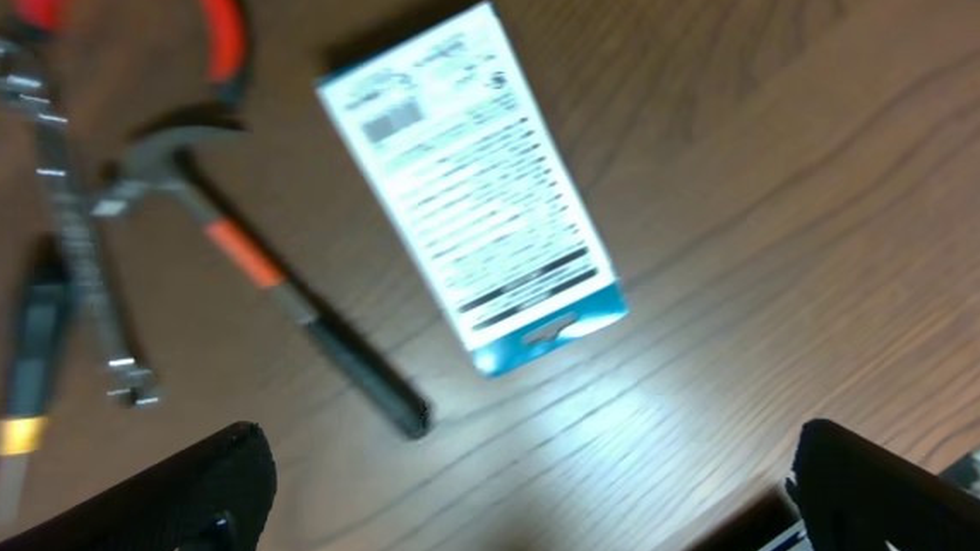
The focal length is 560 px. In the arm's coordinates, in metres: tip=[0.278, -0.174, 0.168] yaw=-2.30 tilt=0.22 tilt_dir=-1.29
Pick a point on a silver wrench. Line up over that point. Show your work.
Silver wrench: at (11, 67)
Going straight down, the gripper lands at: (482, 257)
Error right in the image ≈ -0.183 m
Error up in the image ≈ 0.078 m
Image right, in the arm's axes = (cos(yaw), sin(yaw)) = (cos(-2.30), sin(-2.30)) = (-0.666, -0.746)
Image up, in the arm's axes = (-sin(yaw), cos(yaw)) = (0.746, -0.666)
Move = error right · image right + error up · image up = -0.183 · (-0.666, -0.746) + 0.078 · (0.746, -0.666) = (0.180, 0.085) m
Target = tip + move = (0.278, -0.174) + (0.180, 0.085) = (0.458, -0.089) m
Distance to move = √(0.180² + 0.085²) = 0.199 m
Lined up before the move (within 0.02 m)? 0.199 ≥ 0.02, so no
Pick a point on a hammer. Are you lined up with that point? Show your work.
Hammer: at (153, 165)
Going straight down, the gripper lands at: (482, 257)
Error right in the image ≈ -0.137 m
Error up in the image ≈ 0.040 m
Image right, in the arm's axes = (cos(yaw), sin(yaw)) = (cos(-2.30), sin(-2.30)) = (-0.666, -0.746)
Image up, in the arm's axes = (-sin(yaw), cos(yaw)) = (0.746, -0.666)
Move = error right · image right + error up · image up = -0.137 · (-0.666, -0.746) + 0.040 · (0.746, -0.666) = (0.121, 0.076) m
Target = tip + move = (0.278, -0.174) + (0.121, 0.076) = (0.399, -0.098) m
Distance to move = √(0.121² + 0.076²) = 0.143 m
Lined up (within 0.02 m)? 0.143 ≥ 0.02, so no
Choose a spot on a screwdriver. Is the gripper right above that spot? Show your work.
Screwdriver: at (41, 319)
Going straight down, the gripper lands at: (482, 257)
Error right in the image ≈ -0.190 m
Error up in the image ≈ -0.026 m
Image right, in the arm's axes = (cos(yaw), sin(yaw)) = (cos(-2.30), sin(-2.30)) = (-0.666, -0.746)
Image up, in the arm's axes = (-sin(yaw), cos(yaw)) = (0.746, -0.666)
Move = error right · image right + error up · image up = -0.190 · (-0.666, -0.746) + (-0.026) · (0.746, -0.666) = (0.107, 0.159) m
Target = tip + move = (0.278, -0.174) + (0.107, 0.159) = (0.385, -0.015) m
Distance to move = √(0.107² + 0.159²) = 0.192 m
Lined up (within 0.02 m)? 0.192 ≥ 0.02, so no
